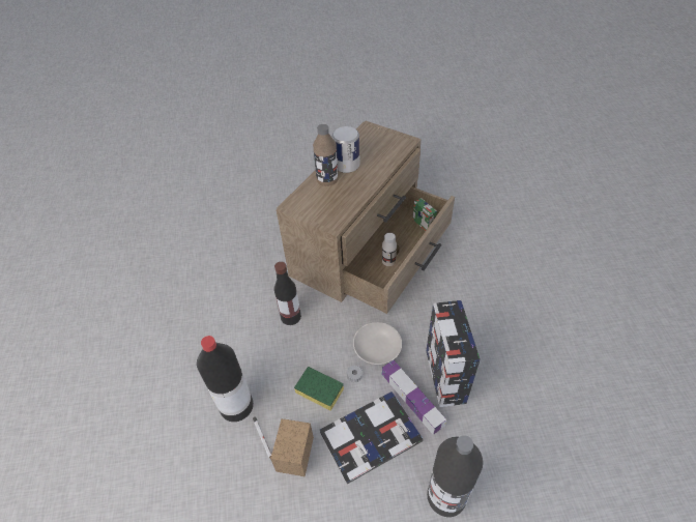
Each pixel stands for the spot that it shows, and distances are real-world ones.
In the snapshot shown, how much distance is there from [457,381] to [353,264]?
0.530m

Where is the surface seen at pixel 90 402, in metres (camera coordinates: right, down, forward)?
(-0.677, 0.372, 1.370)

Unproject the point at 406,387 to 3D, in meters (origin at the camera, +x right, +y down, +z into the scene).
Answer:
(0.147, 0.318, 1.323)

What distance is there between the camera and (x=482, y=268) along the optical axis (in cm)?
161.5

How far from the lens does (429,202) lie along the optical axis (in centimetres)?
169.9

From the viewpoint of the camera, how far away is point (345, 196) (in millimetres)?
1433

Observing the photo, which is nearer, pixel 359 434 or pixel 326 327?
pixel 359 434

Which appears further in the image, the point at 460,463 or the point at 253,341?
the point at 253,341

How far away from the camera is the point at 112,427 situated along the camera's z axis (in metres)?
1.323

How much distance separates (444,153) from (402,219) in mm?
401

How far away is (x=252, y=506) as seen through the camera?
1.189 meters

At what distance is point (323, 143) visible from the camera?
136.2 cm

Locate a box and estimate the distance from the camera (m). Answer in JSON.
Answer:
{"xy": [292, 447], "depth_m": 1.186}

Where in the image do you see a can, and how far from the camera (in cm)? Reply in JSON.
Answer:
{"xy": [347, 148], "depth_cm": 142.6}

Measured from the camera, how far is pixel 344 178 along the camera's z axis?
1480 mm

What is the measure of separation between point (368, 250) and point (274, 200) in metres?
0.415

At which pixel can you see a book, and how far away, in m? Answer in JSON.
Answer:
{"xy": [370, 436], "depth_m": 1.271}

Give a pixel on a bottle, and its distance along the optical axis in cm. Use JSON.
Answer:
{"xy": [224, 379], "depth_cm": 116.1}

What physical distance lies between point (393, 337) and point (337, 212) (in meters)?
0.376

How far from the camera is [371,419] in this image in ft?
4.258
